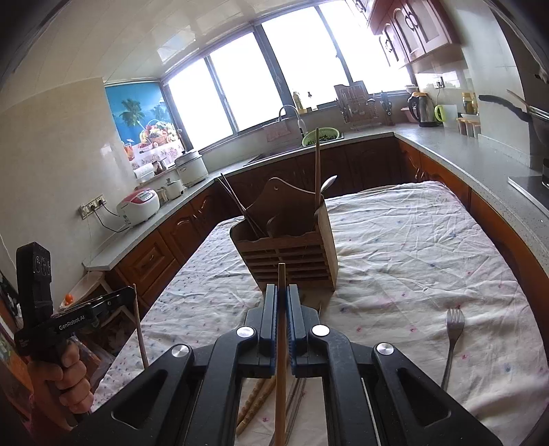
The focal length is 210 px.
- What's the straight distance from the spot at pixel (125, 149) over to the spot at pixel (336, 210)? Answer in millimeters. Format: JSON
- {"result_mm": 2014}
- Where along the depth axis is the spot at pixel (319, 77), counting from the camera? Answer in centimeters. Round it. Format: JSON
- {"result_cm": 160}
